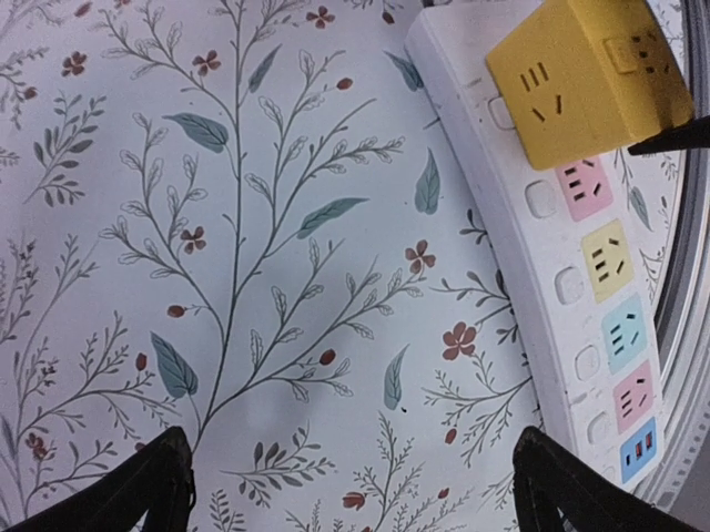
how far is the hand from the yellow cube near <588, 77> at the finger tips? The Euclidean distance from the gripper fingertips to the yellow cube near <588, 77> is 14.0 cm.
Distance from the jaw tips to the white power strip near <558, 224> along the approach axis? Along where the gripper points, the separation between its tips and the white power strip is 8.4 cm.
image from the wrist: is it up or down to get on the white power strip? From the wrist cam's viewpoint, getting the tool on the white power strip means going up.
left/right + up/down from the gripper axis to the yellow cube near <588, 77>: The in-plane displacement from the gripper axis to the yellow cube near <588, 77> amounts to 7.9 cm right and 10.1 cm up.
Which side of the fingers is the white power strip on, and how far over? The side-to-side move that centers the gripper on the white power strip is 9.3 cm right.
